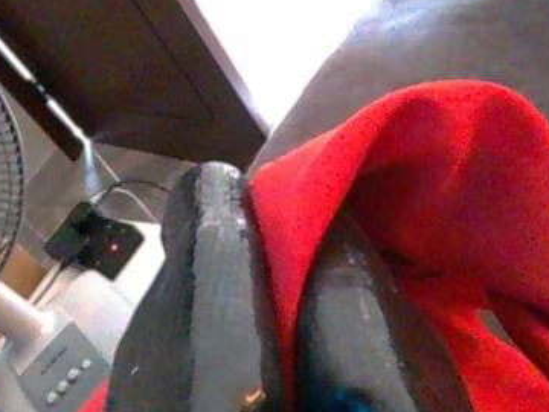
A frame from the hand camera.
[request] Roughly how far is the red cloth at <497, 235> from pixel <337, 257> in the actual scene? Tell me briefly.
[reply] About 1.1 in apart.
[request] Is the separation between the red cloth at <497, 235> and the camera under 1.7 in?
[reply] no
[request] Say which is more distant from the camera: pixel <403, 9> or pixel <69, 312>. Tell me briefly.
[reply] Pixel <69, 312> is the farther one.
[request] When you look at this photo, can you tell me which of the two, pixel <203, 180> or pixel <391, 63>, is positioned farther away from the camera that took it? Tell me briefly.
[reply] I'd go with pixel <391, 63>.
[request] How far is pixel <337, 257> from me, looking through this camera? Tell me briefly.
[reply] Its depth is about 2.6 in.
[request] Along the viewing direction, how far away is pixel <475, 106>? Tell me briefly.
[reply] 3.0 in.
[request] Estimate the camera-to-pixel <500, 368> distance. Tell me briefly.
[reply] 3.7 in.
